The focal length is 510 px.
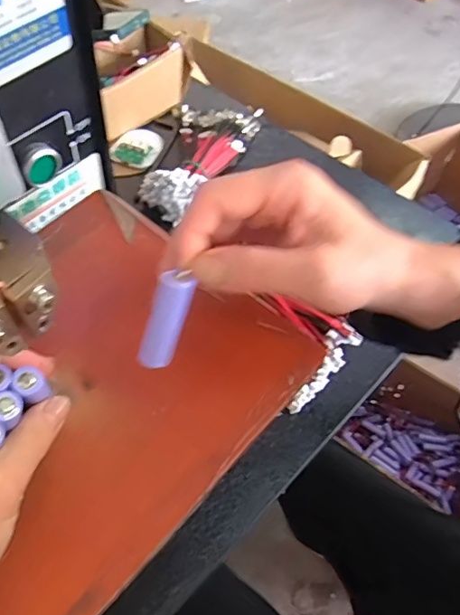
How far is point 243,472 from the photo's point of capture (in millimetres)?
374

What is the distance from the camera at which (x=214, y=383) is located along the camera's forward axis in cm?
27.8

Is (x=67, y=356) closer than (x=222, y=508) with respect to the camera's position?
Yes

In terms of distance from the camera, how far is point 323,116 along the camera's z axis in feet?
3.65

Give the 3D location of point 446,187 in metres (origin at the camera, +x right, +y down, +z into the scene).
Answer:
(0.663, -0.371, 1.682)

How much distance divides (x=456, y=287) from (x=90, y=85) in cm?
26.5

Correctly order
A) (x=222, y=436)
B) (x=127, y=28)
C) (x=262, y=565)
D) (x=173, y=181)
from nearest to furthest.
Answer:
1. (x=222, y=436)
2. (x=173, y=181)
3. (x=127, y=28)
4. (x=262, y=565)

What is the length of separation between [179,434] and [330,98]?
6.767 ft

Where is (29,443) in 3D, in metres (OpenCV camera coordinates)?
(-0.092, 0.062, 0.220)

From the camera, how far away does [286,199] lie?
0.23 meters

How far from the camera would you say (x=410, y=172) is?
106.3 centimetres

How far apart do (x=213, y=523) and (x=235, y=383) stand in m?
0.13

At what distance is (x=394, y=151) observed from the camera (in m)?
1.06

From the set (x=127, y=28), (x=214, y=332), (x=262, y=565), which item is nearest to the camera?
(x=214, y=332)

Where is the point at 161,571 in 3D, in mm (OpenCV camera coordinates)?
(-47, 177, 332)

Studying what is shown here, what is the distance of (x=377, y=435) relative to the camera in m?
1.08

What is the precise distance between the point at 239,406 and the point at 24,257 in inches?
5.36

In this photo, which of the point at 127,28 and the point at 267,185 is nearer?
the point at 267,185

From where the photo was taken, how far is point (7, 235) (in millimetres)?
209

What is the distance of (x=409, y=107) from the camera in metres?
2.13

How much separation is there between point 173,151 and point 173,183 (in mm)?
144

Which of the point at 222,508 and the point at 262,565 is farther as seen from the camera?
the point at 262,565

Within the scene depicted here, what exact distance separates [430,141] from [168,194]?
131.0 cm
